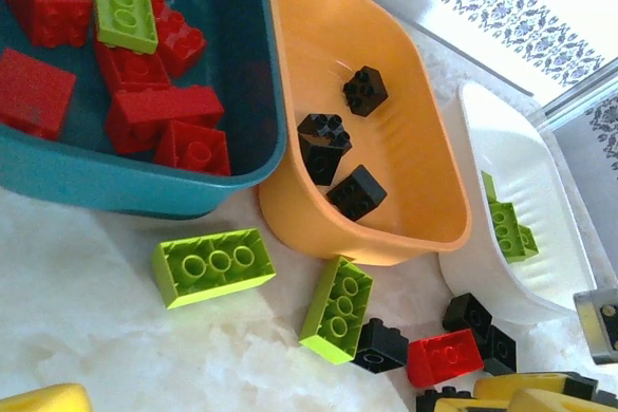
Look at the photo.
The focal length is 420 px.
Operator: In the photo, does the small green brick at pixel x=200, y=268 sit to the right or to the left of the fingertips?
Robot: Left.
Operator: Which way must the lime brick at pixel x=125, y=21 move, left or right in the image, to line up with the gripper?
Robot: Right.
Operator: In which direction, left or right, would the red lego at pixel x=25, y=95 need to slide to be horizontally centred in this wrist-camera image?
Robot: Right.
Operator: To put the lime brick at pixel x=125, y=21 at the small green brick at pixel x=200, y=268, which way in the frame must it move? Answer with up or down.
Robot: Down.
